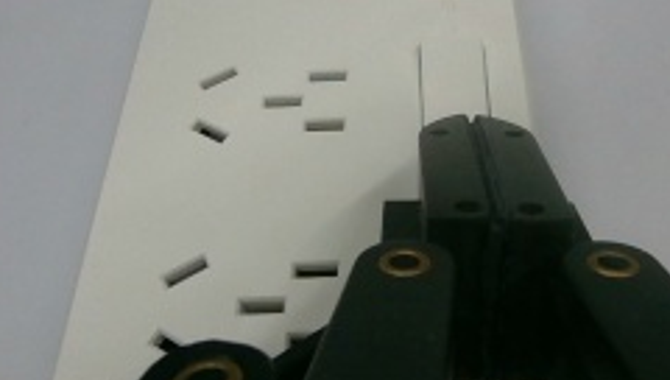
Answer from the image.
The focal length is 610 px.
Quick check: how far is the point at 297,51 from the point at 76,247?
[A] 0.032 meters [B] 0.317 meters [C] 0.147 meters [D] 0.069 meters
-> D
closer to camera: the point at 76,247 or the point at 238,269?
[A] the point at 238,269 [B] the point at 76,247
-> A
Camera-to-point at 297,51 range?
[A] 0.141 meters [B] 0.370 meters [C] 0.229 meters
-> A
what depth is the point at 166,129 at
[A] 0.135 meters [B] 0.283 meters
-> A
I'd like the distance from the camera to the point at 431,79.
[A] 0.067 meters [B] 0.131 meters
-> B
